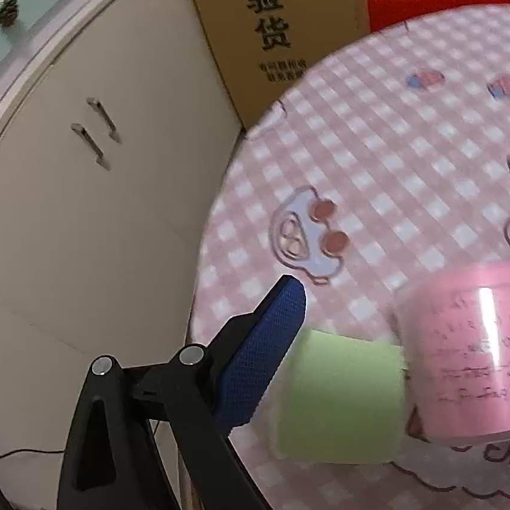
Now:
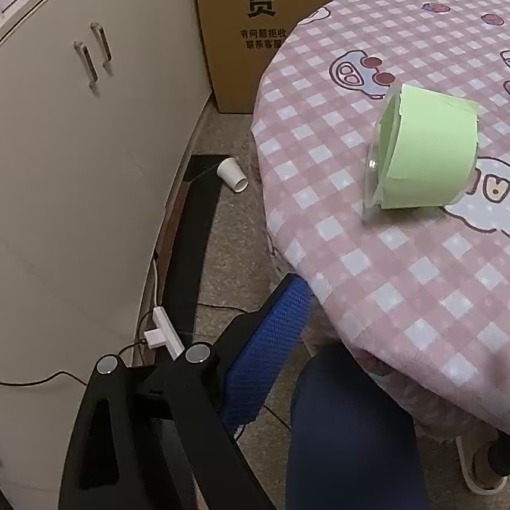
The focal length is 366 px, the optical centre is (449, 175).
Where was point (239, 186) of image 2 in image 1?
hidden
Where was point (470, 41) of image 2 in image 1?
[465, 142]
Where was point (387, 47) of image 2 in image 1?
[347, 175]
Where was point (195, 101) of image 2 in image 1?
[224, 140]
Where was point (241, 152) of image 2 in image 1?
hidden
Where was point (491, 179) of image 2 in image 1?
hidden
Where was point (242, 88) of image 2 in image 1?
hidden
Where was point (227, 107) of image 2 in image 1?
hidden
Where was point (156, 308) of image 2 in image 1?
hidden
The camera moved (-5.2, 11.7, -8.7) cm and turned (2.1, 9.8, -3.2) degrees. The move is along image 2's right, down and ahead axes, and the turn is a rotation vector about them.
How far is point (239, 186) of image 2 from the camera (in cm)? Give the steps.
Match in image 1: hidden, so can't triangulate
Depth ≈ 95.4 cm
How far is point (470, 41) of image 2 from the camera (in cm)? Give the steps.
Match in image 1: (465, 142)
Lens distortion: too large to triangulate
Depth ≈ 34.2 cm
